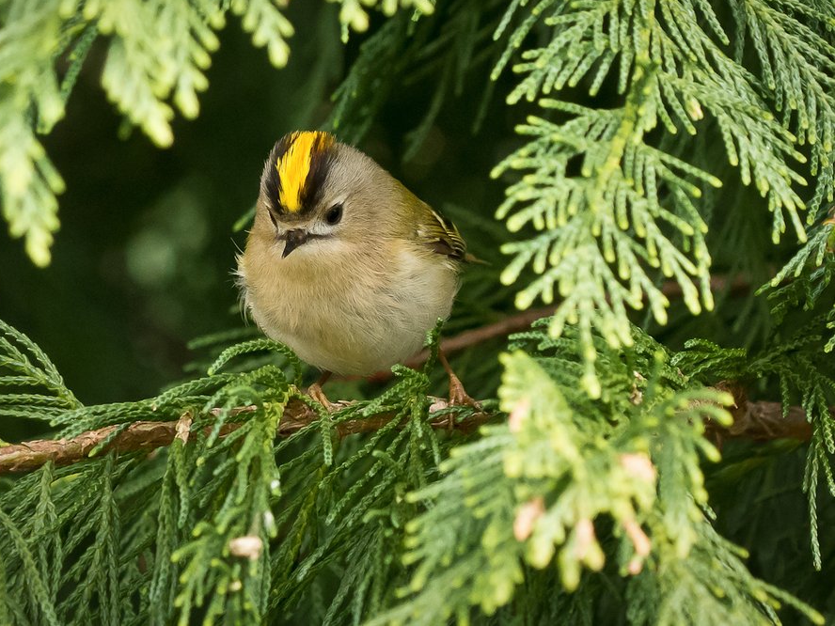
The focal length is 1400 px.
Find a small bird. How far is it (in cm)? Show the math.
Pixel: (347, 261)
Endpoints: (275, 145), (452, 402)
Span in pixels = sqrt((452 - 275)^2 + (402 - 145)^2) = 312 px
Actual span ≈ 6.3 cm
Depth = focal length * actual span / span in pixels = 1400 * 6.3 / 312 = 28.3 cm
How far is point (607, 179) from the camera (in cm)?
18.9
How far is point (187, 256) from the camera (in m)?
0.341
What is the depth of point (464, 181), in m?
0.328
